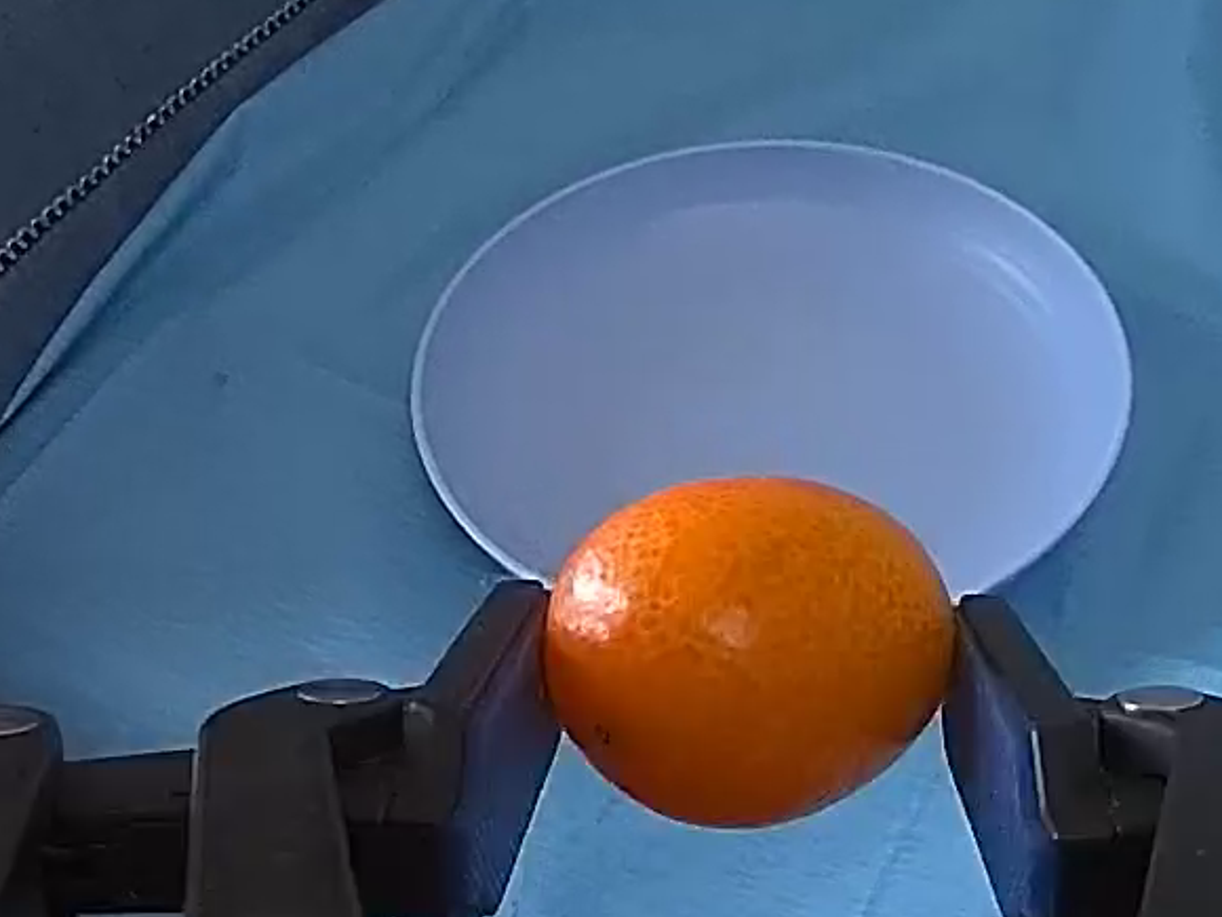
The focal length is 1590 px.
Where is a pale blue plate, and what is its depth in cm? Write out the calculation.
Location: (858, 321)
Edges: (419, 349), (1129, 377)
Size in the image = √((1129 − 419)² + (377 − 349)²) = 711 px
True size ≈ 19.6 cm
Distance = focal length × true size / size in the image = 1590 × 19.6 / 711 = 43.8 cm
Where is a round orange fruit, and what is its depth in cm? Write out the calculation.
Location: (742, 654)
Edges: (749, 479), (749, 825)
Size in the image = 825 − 479 = 346 px
True size ≈ 2.9 cm
Distance = focal length × true size / size in the image = 1590 × 2.9 / 346 = 13.3 cm
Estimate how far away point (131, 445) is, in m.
0.444
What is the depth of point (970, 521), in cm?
40.0
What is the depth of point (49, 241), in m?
0.475
